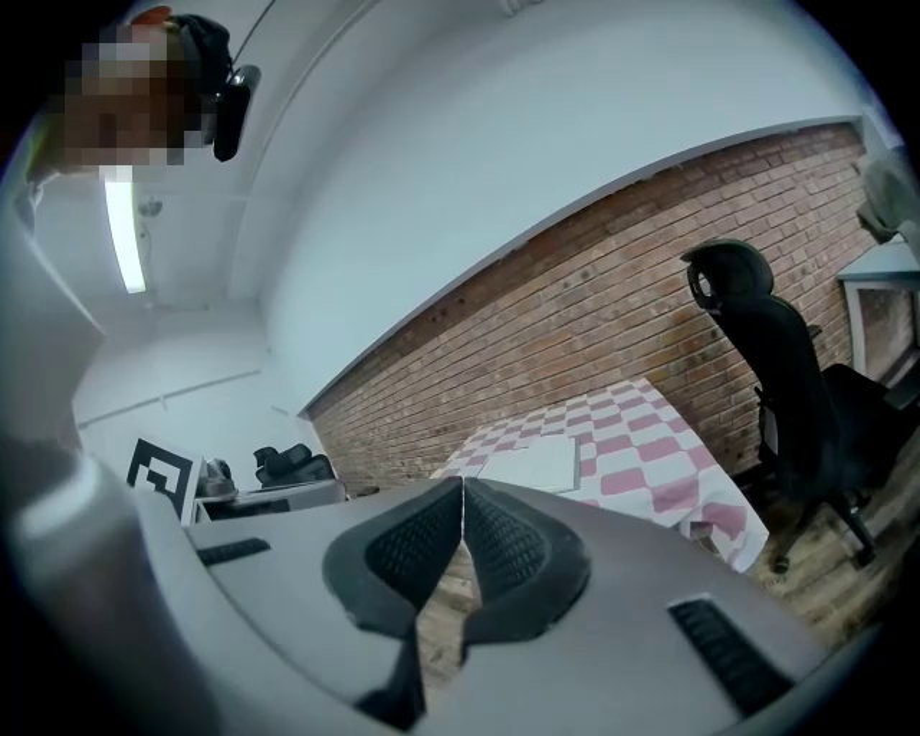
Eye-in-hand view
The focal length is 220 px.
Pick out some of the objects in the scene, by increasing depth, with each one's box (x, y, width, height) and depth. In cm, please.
white flat box: [477, 436, 101, 57]; 50.0 cm
black office chair: [254, 443, 81, 47]; 129.7 cm

